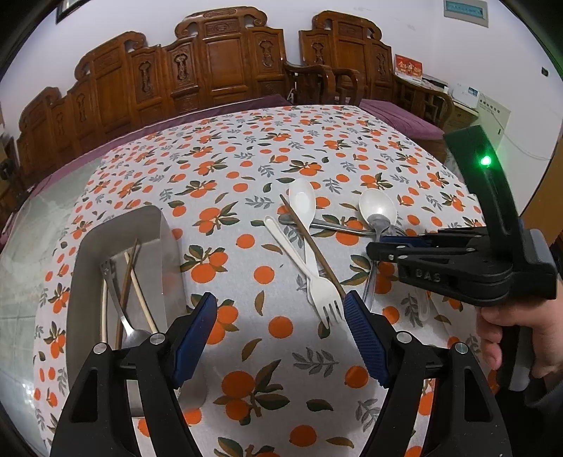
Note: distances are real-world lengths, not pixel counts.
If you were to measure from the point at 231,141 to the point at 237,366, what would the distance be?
41.1 centimetres

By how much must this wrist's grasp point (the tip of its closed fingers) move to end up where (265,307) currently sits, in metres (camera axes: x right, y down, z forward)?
(-0.014, 0.028, 0.061)

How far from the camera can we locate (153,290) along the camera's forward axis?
0.649 feet

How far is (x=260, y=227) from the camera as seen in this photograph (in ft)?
0.837

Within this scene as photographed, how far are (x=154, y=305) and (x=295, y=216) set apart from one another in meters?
0.183

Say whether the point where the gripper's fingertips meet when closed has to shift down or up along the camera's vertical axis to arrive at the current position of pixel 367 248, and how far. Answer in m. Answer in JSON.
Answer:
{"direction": "up", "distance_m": 0.026}

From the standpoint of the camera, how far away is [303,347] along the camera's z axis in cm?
16.7

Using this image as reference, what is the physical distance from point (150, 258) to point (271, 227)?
0.152m

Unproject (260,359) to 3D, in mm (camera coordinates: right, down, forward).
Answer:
(-17, 100, 161)

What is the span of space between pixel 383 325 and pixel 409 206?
26.1 centimetres

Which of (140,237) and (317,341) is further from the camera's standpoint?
(140,237)

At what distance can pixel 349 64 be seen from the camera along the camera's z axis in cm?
100.1

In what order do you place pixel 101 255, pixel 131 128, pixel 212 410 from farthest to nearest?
pixel 131 128 > pixel 101 255 > pixel 212 410

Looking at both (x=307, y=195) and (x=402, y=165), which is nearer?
(x=307, y=195)

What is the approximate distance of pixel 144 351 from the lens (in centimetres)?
6.4

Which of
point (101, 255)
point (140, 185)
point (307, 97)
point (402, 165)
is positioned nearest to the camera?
point (101, 255)

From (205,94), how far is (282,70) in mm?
458

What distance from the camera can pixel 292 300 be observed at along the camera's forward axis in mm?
196

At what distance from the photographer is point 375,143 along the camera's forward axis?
41.4 cm

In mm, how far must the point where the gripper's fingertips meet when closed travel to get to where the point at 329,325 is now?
78

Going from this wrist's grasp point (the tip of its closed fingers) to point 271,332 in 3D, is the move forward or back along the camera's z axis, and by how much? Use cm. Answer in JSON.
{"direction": "forward", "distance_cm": 4.6}

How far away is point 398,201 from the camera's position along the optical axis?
28.8 centimetres

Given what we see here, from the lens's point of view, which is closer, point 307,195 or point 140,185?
point 307,195

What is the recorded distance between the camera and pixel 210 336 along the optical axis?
0.172m

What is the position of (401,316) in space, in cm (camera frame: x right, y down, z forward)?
(11.8, 7.6, 17.9)

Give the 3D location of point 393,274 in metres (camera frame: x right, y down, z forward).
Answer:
(0.122, 0.038, 0.210)

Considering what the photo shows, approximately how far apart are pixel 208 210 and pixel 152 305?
14.3 centimetres
